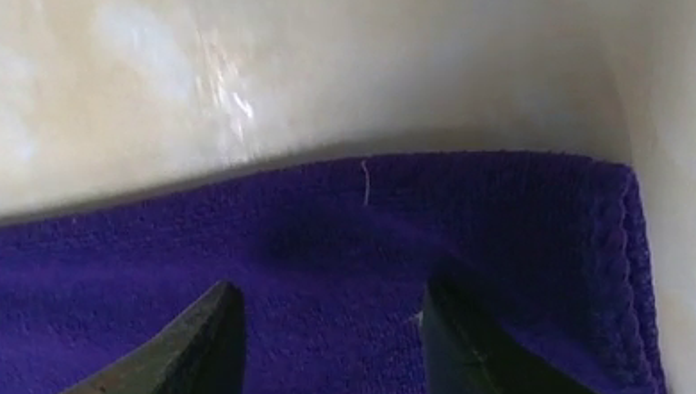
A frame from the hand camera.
is the spot at x=388, y=323 nearer to camera compared to the spot at x=277, y=20
True or false?
Answer: false
how far away is the spot at x=31, y=255 from the camera in this shot
Answer: 7.6 inches
Distance from camera to the spot at x=40, y=41 minus distance to the spot at x=370, y=2: what is it?
Answer: 1.2 inches
